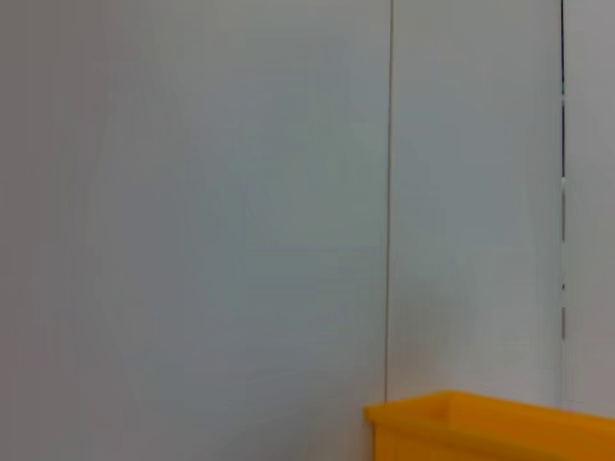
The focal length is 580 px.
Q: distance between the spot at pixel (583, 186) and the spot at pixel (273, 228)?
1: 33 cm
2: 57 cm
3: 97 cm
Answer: 2
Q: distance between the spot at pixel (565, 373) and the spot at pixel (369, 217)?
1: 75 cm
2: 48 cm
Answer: 2
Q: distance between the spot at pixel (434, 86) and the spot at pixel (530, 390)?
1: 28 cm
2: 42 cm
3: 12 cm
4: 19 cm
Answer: 2
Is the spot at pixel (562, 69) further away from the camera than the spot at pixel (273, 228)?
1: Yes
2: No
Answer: 1
